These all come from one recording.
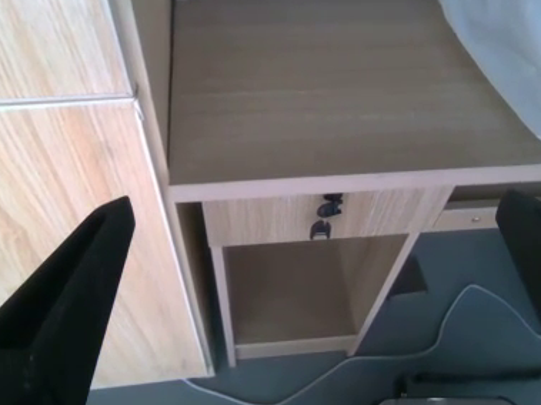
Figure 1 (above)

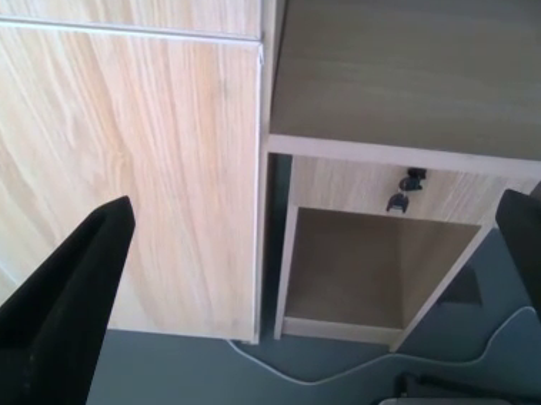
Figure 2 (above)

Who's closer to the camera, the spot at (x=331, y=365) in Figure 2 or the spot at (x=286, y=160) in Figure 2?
The spot at (x=286, y=160) in Figure 2.
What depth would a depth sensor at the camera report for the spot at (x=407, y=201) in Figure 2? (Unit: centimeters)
Around 57 cm.
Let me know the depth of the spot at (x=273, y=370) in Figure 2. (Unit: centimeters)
Around 107 cm.
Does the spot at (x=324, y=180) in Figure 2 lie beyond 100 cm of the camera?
No.
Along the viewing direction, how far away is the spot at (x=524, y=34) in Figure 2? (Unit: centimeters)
Around 66 cm.
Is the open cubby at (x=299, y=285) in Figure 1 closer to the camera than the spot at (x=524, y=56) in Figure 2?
No.
